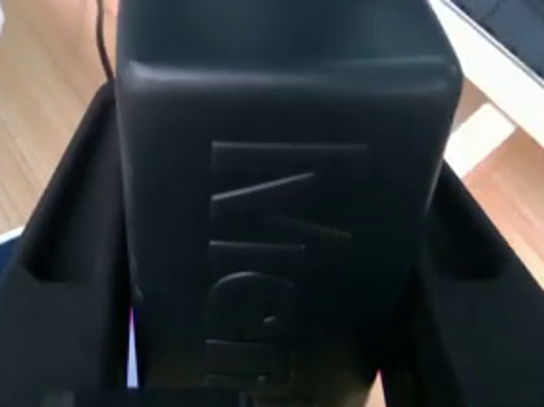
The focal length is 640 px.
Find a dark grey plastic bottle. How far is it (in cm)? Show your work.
Location: (290, 70)
Edges: (118, 100), (456, 100)
Size in pixels = 456 - 118 = 338 px
Physical size ≈ 3.4 cm
Depth = focal length · physical size / size in pixels = 640 · 3.4 / 338 = 6.4 cm
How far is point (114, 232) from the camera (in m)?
0.085
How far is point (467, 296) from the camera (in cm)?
7.8
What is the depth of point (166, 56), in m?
0.064
